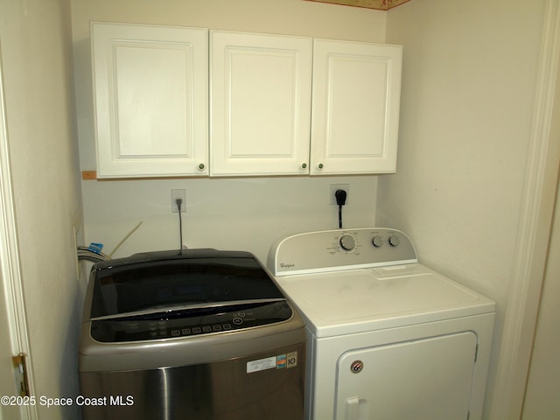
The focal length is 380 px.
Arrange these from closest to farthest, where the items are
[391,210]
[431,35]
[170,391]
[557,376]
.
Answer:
[170,391], [557,376], [431,35], [391,210]

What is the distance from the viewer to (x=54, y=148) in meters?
1.21

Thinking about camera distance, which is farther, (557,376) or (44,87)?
(557,376)

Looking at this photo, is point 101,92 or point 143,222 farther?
point 143,222

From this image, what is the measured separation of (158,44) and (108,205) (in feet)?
2.59

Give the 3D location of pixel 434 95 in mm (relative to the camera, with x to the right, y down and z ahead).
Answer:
(710, -525, 1756)

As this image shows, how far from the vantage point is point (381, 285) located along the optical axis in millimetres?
1639

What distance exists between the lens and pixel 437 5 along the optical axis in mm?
1700

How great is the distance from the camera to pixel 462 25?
1.58 metres

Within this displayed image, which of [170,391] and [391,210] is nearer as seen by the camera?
[170,391]

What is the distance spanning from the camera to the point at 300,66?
1622mm

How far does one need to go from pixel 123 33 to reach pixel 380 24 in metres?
1.34

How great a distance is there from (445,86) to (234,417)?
1.56 metres

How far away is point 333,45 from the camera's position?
64.9 inches

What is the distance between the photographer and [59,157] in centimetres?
127

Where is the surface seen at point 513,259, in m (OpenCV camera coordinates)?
(0.87, 0.18, 1.42)

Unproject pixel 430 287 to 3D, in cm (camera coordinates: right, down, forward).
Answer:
(63, 33, 161)

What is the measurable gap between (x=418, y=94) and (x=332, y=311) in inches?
45.1

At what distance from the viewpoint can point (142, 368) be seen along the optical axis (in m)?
1.02

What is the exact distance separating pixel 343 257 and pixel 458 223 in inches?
20.6

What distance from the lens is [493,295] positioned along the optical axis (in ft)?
4.97

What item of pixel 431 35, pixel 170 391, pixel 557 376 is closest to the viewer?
pixel 170 391

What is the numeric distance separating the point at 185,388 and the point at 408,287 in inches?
39.1
